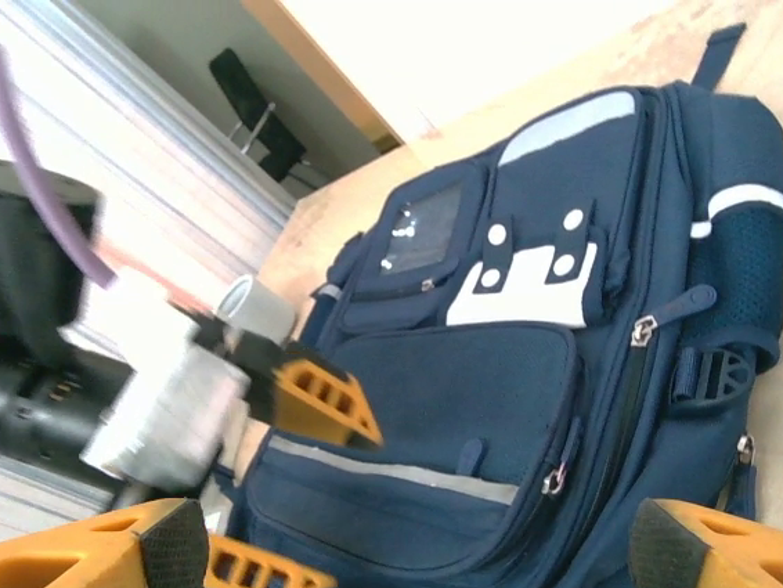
(1) Scanning the gripper right-to-left across the camera view, does it line up with the dark plastic buckle before or after crossing where it is now?
Solution: before
(2) If the gripper moved right, as seen from its wrist camera, would that carry it toward the dark plastic buckle?
Solution: yes
